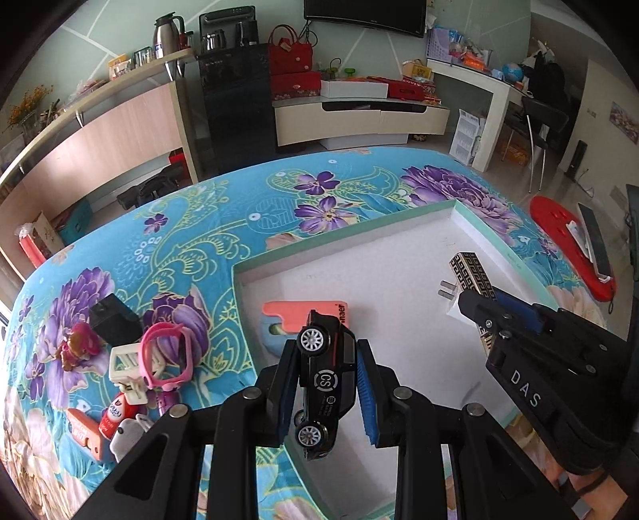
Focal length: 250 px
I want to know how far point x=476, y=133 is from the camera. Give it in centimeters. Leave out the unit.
120.0

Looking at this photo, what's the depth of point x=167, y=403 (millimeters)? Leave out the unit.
153

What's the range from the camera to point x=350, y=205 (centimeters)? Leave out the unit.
31.3

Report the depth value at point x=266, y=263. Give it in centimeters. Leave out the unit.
22.9

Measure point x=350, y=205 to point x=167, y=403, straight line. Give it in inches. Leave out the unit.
12.0

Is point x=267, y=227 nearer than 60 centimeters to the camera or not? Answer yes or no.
yes

